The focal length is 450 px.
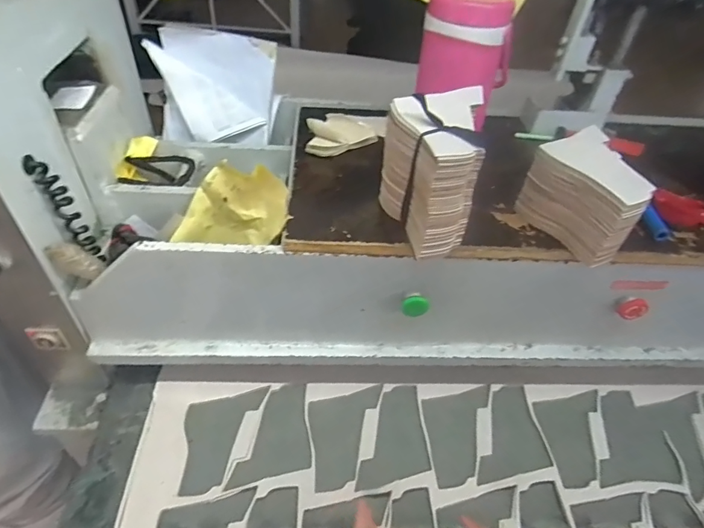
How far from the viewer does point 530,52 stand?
1.008m

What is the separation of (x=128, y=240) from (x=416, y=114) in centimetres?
47.2

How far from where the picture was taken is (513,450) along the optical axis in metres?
0.724

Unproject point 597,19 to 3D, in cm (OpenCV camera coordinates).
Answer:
(42.0, -41.8, 77.5)

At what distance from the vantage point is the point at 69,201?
0.589 meters

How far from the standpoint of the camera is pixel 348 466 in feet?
2.272

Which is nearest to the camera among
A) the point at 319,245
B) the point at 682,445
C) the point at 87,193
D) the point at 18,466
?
the point at 319,245

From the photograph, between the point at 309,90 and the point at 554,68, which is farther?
the point at 309,90

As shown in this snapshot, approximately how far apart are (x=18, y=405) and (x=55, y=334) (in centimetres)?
51.5

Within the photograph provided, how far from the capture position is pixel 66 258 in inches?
23.38

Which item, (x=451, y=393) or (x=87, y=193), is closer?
(x=87, y=193)

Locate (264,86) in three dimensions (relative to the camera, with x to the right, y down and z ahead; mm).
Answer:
(-166, -336, 857)

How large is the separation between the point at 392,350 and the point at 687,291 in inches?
18.02

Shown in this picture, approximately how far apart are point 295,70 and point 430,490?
1.755 meters

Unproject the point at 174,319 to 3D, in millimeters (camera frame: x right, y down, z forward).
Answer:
(-352, 109, 896)

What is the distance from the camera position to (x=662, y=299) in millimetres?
668

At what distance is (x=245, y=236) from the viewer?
728 mm

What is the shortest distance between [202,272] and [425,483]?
0.538 m

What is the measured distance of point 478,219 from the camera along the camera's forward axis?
640mm

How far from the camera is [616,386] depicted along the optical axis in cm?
81.1

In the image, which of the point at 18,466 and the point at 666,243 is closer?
the point at 666,243

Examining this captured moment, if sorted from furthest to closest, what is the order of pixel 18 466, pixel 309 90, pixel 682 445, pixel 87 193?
pixel 309 90 > pixel 18 466 > pixel 682 445 > pixel 87 193

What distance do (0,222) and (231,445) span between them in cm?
43.8
